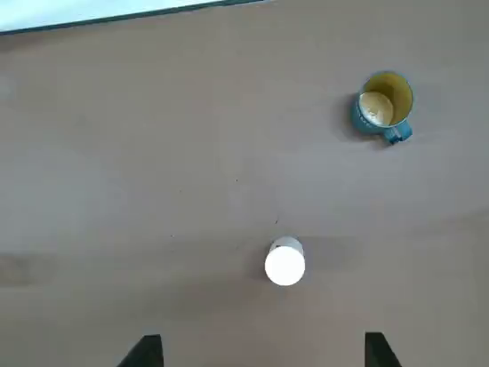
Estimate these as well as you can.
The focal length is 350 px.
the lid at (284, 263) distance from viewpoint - 0.493 meters
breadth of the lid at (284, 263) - 0.056 meters
